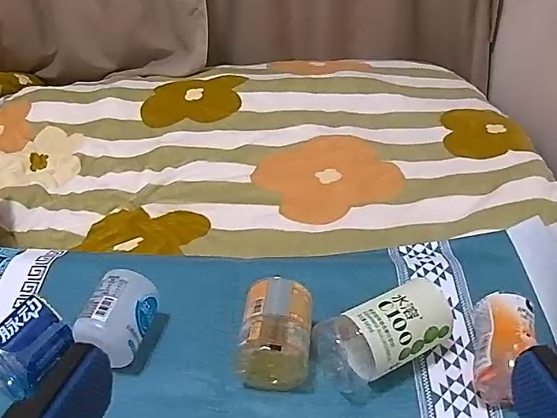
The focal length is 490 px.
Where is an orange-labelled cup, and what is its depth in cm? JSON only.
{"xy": [276, 334], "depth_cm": 36.9}
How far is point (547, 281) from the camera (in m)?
0.448
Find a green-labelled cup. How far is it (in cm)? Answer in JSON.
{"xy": [388, 326], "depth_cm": 37.1}
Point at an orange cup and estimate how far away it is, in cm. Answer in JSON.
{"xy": [503, 342], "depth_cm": 35.6}
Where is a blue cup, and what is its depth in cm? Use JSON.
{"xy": [22, 346], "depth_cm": 35.5}
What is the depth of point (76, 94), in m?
1.229
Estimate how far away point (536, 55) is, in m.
1.154
